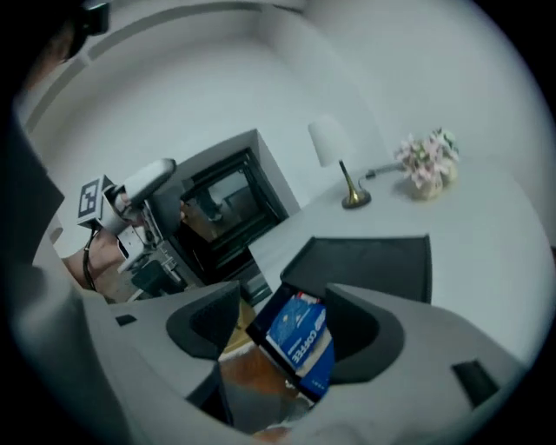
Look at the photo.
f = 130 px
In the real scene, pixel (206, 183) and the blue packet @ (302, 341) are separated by 105.9 cm, point to point.
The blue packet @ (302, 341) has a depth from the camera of 14.8 cm.
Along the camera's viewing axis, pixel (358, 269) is 17.9 cm out.
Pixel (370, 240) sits 21.3 cm from the camera.
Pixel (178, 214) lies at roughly 20.0 cm from the camera.
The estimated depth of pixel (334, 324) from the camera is 7.0 cm.
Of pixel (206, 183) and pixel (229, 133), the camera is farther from pixel (206, 183).
